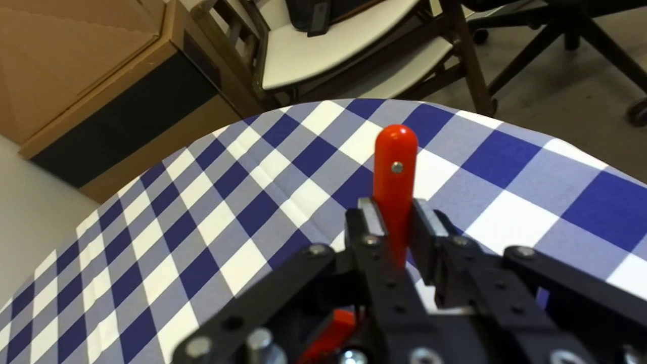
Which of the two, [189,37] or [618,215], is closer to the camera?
[618,215]

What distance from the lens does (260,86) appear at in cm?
87.6

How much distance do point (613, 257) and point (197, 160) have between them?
1.581ft

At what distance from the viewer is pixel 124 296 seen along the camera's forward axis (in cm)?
44.0

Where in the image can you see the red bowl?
(333, 333)

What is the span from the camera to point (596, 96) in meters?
1.07

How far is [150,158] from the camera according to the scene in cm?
117.0

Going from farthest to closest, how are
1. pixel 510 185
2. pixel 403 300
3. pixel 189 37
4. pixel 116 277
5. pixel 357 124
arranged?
pixel 189 37
pixel 116 277
pixel 357 124
pixel 510 185
pixel 403 300

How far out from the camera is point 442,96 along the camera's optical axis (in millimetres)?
1301

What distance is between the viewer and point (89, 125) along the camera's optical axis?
1.06 m

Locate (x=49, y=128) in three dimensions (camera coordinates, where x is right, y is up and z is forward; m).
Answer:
(-0.771, 0.150, 1.046)

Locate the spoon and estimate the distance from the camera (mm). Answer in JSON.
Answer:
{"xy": [396, 151], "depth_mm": 151}

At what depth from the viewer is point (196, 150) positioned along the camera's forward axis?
554mm

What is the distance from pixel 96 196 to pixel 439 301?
1.35 meters

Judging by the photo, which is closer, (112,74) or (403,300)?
(403,300)

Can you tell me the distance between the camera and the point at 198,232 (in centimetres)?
43.6

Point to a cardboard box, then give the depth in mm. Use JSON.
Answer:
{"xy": [127, 117], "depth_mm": 1066}

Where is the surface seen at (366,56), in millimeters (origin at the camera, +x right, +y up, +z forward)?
(111, 317, 938)

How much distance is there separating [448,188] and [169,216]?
0.36 m

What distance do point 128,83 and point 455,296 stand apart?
1.10 meters
